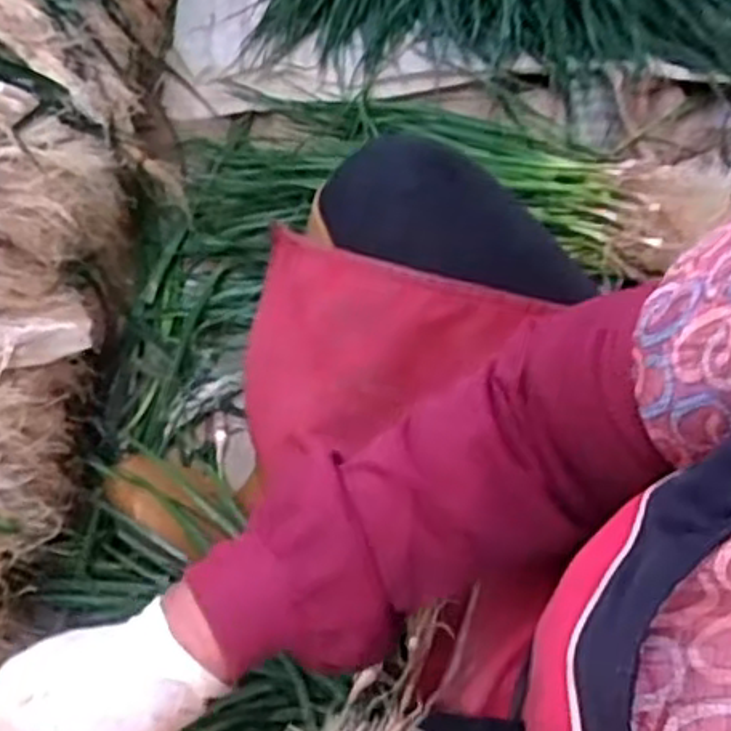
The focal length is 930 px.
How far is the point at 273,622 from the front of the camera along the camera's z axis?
402 mm

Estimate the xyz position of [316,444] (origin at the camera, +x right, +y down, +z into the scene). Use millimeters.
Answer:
(-29, 46, 550)

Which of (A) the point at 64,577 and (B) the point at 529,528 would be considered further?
(A) the point at 64,577

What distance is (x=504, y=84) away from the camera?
121.8cm

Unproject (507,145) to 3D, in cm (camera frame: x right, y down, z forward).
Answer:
(16.9, -26.6, 112.5)

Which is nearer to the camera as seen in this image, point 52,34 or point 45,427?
point 45,427

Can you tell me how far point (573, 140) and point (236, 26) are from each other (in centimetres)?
48.4

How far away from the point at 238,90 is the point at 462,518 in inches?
37.12

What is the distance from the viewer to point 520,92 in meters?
1.216

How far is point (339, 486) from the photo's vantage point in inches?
16.68

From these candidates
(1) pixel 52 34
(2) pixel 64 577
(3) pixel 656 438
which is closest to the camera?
(3) pixel 656 438

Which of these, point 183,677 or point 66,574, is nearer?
point 183,677

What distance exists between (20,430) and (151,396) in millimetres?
261

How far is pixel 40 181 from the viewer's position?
29.98 inches

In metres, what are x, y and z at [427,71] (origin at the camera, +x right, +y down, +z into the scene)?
(0.080, -0.388, 1.221)

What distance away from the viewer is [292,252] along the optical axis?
1.852 feet

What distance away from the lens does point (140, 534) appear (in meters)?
0.817

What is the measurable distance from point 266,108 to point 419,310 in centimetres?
76.3

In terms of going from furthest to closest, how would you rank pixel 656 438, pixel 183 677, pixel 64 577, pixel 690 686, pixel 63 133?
pixel 63 133, pixel 64 577, pixel 183 677, pixel 656 438, pixel 690 686

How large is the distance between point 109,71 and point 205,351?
1.007 ft

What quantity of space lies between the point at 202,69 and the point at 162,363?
49.9cm

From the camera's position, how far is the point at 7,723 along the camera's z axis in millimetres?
397

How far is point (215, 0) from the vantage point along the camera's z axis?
4.223ft
